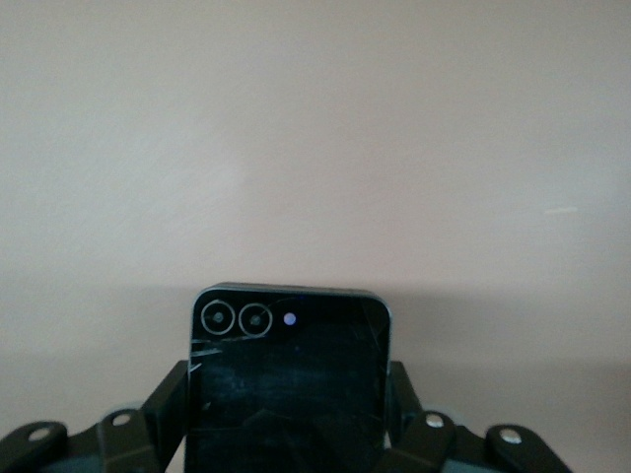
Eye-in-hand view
Need depth of point (24, 399) from the camera.
Answer:
8.6 inches
Tell me if point (168, 161) is farther away than the squarish black phone at pixel (288, 384).
Answer:
yes
Say whether point (123, 161) is located less than 19 inches from the camera that shot this.
Answer:
yes
camera to point (349, 178) distance pls
Answer:
9.2 inches
